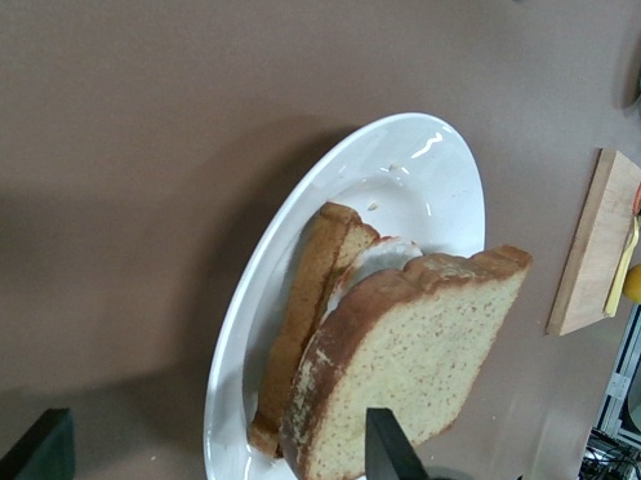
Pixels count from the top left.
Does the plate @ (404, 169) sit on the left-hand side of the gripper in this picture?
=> no
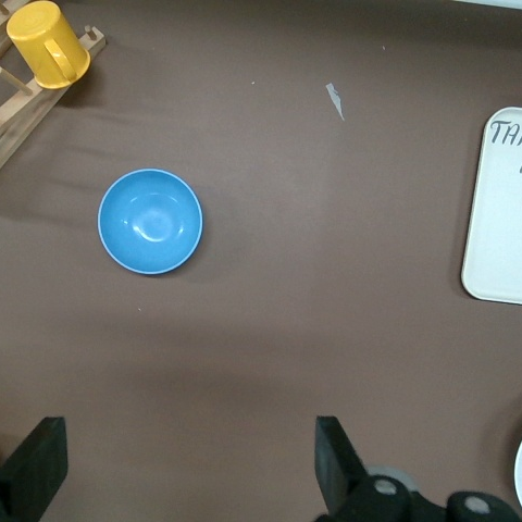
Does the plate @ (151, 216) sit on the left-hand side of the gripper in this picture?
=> yes
